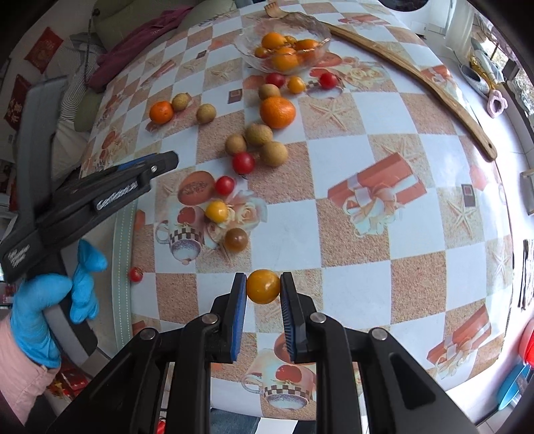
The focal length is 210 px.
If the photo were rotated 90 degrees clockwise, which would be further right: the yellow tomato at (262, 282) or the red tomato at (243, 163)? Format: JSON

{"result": "the red tomato"}

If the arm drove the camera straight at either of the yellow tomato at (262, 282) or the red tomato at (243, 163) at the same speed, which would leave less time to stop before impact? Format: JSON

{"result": "the yellow tomato"}

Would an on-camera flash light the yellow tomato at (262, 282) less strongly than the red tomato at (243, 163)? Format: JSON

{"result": "no"}

